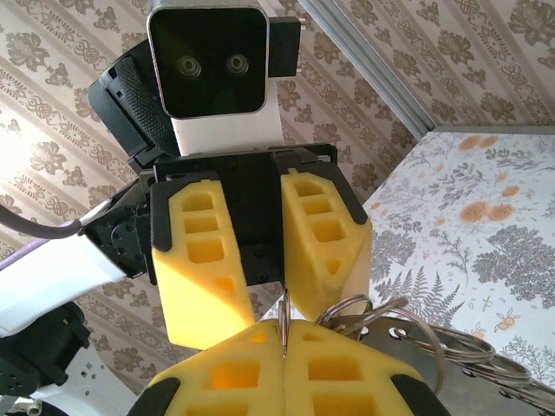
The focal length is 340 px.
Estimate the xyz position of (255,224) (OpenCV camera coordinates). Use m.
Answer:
(-0.012, 0.008, 0.164)

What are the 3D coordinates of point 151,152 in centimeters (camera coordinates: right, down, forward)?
(-8.6, -3.6, 22.5)

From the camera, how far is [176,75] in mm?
136

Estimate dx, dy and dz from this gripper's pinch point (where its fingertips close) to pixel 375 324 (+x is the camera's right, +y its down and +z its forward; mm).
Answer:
(29, 1, 13)

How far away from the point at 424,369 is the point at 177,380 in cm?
7.8

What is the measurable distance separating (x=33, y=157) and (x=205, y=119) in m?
0.683

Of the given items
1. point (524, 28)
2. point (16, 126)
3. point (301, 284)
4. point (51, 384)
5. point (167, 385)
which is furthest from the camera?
point (16, 126)

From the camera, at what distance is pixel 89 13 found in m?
0.631

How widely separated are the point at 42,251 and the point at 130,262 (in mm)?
91

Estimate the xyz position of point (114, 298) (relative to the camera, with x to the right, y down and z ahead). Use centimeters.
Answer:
(-37.7, 20.7, 76.4)

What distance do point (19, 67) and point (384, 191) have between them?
75.8cm

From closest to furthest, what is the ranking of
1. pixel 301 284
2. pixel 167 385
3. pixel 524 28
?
1. pixel 167 385
2. pixel 301 284
3. pixel 524 28

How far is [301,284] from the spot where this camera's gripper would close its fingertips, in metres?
0.034

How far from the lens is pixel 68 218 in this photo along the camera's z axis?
2.319ft

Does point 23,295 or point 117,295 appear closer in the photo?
point 23,295

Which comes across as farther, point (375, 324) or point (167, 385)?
point (375, 324)

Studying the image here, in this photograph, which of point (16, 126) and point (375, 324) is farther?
point (16, 126)

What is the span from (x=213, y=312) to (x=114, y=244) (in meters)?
0.185

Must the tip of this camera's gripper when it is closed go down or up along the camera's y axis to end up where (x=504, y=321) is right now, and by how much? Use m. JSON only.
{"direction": "down", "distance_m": 0.089}

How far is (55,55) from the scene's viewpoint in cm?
63.5

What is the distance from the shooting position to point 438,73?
635mm

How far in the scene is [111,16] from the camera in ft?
2.101

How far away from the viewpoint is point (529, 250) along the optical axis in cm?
40.0

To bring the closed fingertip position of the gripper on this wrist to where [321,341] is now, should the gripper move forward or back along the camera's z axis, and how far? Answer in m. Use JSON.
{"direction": "back", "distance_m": 0.017}

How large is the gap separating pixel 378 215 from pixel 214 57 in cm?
60.9

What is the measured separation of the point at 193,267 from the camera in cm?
10.0

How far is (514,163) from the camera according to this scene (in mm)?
507
